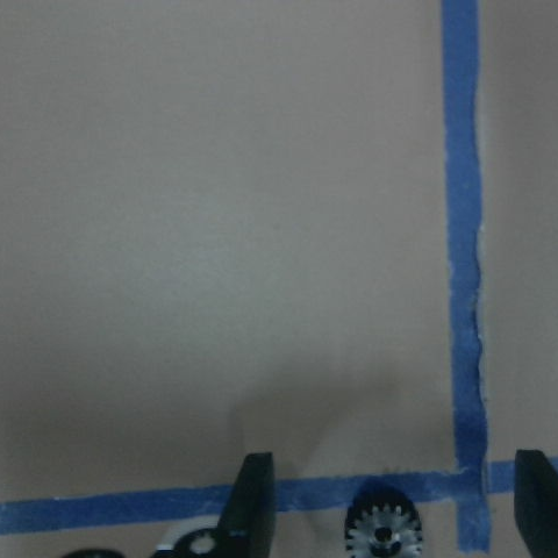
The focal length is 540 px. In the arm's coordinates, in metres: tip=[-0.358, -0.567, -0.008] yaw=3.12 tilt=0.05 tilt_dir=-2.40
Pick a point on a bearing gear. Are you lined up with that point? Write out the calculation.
Bearing gear: at (381, 534)
Going straight down, the gripper lands at: (392, 474)
Gap right in the picture ≈ -0.004 m
Gap up in the picture ≈ -0.015 m
Picture right, in the arm's axes = (cos(yaw), sin(yaw)) = (cos(3.12), sin(3.12)) = (-1.000, 0.022)
Picture up, in the arm's axes = (-sin(yaw), cos(yaw)) = (-0.022, -1.000)
Move = gap right × picture right + gap up × picture up = -0.004 × (-1.000, 0.022) + (-0.015) × (-0.022, -1.000) = (0.004, 0.015) m
Goal = tip + move = (-0.358, -0.567) + (0.004, 0.015) = (-0.354, -0.552) m
Distance to move = √(0.004² + 0.015²) = 0.016 m
Lined up (within 0.02 m)? 0.016 < 0.02, so yes
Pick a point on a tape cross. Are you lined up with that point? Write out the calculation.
Tape cross: at (471, 474)
Going straight down, the gripper lands at: (392, 474)
Gap right in the picture ≈ 0.024 m
Gap up in the picture ≈ 0.000 m
Picture right, in the arm's axes = (cos(yaw), sin(yaw)) = (cos(3.12), sin(3.12)) = (-1.000, 0.022)
Picture up, in the arm's axes = (-sin(yaw), cos(yaw)) = (-0.022, -1.000)
Move = gap right × picture right + gap up × picture up = 0.024 × (-1.000, 0.022) + 0.000 × (-0.022, -1.000) = (-0.024, 0.001) m
Goal = tip + move = (-0.358, -0.567) + (-0.024, 0.001) = (-0.382, -0.566) m
Distance to move = √((-0.024)² + 0.001²) = 0.024 m
Lined up (within 0.02 m)? 0.024 ≥ 0.02, so no
